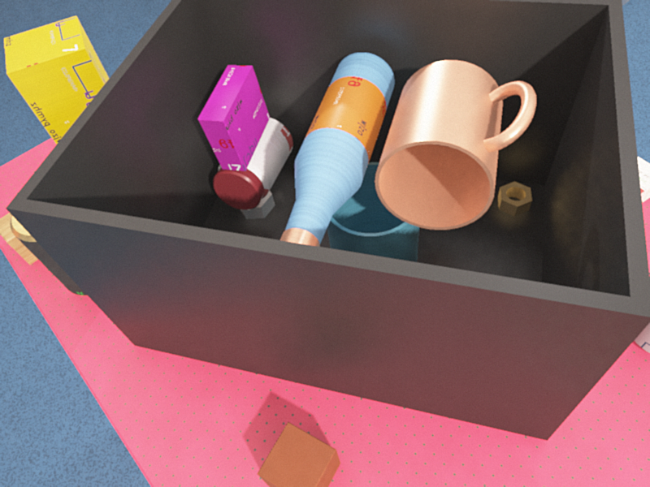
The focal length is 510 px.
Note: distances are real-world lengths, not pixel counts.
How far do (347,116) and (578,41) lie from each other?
0.701 feet

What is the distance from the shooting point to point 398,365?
0.389 meters

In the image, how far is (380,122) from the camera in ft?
1.554

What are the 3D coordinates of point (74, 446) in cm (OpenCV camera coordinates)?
(-57.8, 47.0, 118.5)

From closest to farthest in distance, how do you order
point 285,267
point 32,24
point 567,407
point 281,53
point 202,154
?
1. point 285,267
2. point 567,407
3. point 281,53
4. point 202,154
5. point 32,24

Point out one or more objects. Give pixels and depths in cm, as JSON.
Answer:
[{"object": "nut", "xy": [514, 192], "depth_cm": 58.1}, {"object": "mug", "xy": [454, 121], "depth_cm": 37.7}, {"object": "box", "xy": [235, 118], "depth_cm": 50.2}, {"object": "jar", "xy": [257, 170], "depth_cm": 55.3}]

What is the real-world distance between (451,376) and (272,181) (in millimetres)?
300

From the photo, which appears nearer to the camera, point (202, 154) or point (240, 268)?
point (240, 268)

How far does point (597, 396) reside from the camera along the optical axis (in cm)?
45.0

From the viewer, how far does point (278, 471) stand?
0.398m

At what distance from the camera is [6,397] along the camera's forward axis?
50.26 inches

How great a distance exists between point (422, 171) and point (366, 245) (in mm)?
90

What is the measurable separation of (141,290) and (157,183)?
0.140 metres

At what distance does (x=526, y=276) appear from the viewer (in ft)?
1.722

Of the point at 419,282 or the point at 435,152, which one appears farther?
the point at 435,152

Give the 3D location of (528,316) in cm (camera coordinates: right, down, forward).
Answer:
(11.4, 4.1, 28.7)

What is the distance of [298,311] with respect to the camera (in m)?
0.360

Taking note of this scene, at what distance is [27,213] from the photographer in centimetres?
35.0
